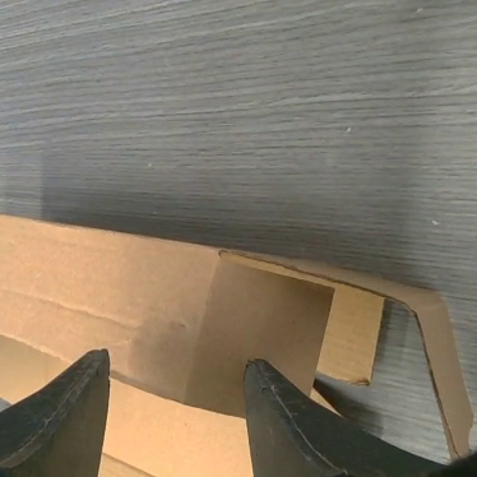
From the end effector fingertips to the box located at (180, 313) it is 0.017 m.
